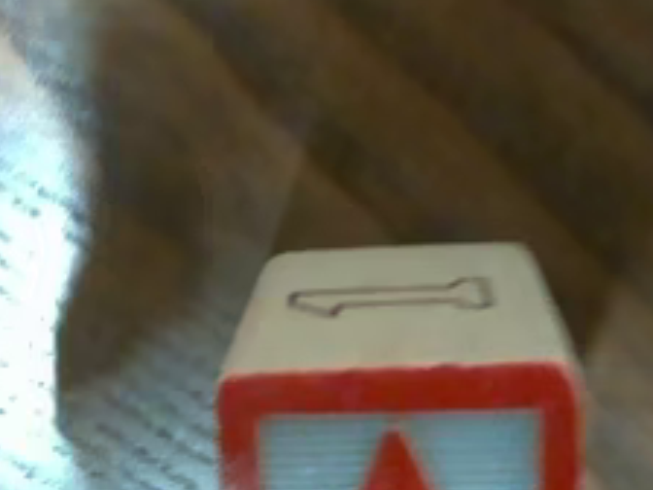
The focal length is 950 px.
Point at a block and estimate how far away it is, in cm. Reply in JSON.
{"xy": [403, 371], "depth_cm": 7.5}
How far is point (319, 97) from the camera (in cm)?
10.1
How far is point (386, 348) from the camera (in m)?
0.079
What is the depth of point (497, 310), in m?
0.085
